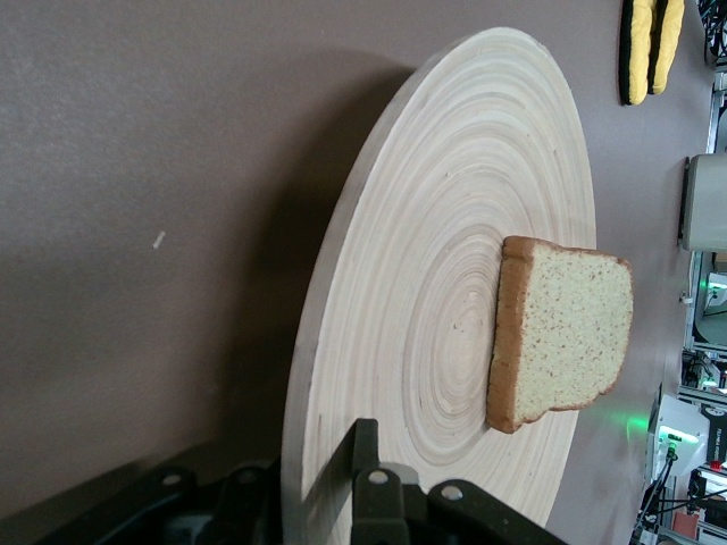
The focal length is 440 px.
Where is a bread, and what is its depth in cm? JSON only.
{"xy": [563, 298], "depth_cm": 27.2}
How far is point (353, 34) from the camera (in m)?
0.167
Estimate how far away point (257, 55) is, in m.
0.136
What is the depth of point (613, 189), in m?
0.529
